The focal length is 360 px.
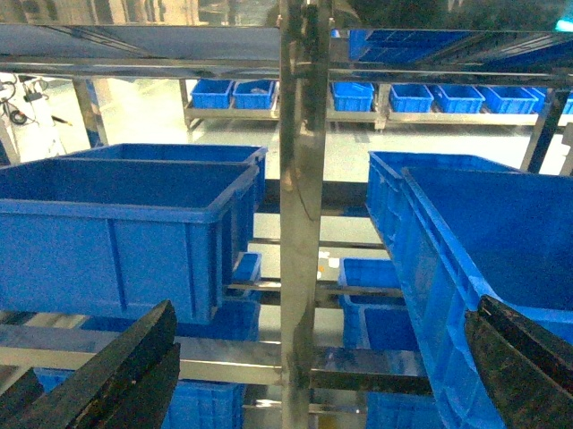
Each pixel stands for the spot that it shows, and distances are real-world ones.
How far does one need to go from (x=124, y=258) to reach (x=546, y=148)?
42.83 inches

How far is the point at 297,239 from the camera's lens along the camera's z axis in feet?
1.138

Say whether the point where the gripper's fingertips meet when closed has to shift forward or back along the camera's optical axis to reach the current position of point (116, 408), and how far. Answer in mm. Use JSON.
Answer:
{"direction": "back", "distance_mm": 26}

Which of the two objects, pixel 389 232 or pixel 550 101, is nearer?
pixel 389 232

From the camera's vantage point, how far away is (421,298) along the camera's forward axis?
477 mm

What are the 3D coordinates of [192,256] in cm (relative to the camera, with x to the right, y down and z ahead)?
(-12.9, 4.1, 45.7)

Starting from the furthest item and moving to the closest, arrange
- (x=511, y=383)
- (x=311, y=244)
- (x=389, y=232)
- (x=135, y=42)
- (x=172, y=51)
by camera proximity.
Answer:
(x=389, y=232), (x=172, y=51), (x=135, y=42), (x=311, y=244), (x=511, y=383)

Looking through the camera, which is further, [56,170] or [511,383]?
[56,170]

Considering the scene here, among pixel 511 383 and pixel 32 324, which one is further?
pixel 32 324

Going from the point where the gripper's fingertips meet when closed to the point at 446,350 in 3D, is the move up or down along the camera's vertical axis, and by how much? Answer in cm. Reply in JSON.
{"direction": "down", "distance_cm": 10.5}

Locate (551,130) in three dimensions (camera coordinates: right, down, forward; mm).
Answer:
(697, -260, 984)

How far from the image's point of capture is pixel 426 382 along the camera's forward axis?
450mm

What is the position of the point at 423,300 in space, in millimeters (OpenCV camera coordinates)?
(167, 99, 472)

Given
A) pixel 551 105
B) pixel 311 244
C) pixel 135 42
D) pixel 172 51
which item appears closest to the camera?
pixel 311 244

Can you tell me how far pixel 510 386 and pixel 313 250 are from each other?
27.0 centimetres

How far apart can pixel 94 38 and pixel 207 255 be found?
0.910ft

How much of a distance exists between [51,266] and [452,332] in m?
0.493

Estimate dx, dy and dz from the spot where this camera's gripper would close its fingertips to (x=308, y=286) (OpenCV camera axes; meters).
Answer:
(0.005, 0.042, 0.281)

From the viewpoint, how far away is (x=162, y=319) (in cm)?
9.4

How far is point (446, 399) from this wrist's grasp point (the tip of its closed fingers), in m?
0.331

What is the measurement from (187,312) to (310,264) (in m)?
0.223

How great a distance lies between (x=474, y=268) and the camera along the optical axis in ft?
1.147

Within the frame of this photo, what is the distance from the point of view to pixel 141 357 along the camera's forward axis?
82mm

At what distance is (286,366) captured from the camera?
446 millimetres

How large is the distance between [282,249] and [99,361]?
0.947ft

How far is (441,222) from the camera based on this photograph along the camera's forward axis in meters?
0.445

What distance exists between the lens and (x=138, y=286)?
0.480 meters
